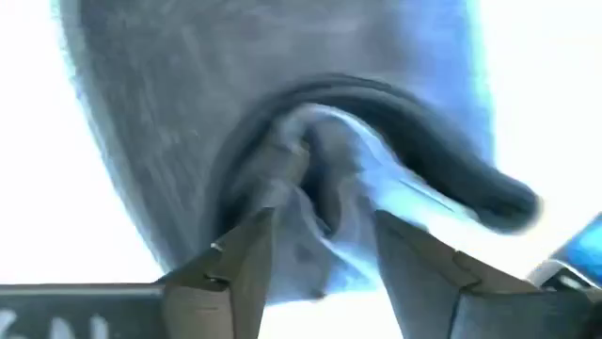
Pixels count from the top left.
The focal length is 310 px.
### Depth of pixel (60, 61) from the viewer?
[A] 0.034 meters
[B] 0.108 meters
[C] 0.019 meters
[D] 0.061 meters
B

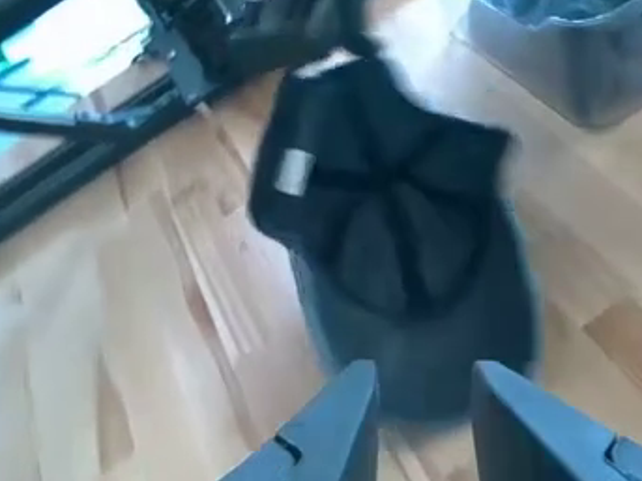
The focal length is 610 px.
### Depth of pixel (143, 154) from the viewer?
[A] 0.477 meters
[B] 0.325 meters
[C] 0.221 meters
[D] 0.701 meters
D

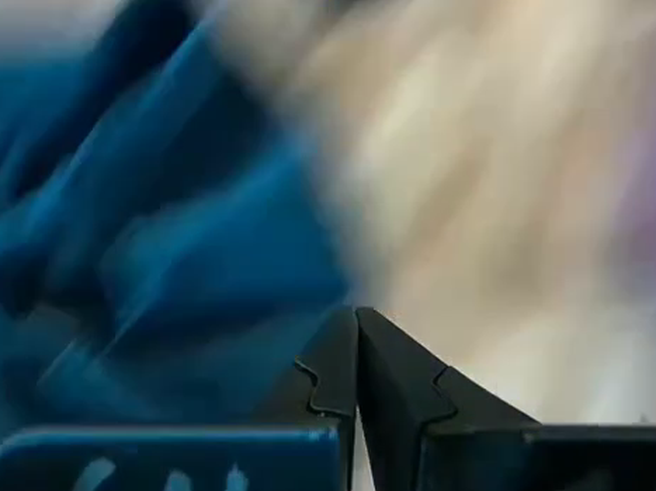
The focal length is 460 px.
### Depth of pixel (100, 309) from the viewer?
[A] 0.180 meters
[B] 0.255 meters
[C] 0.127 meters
A

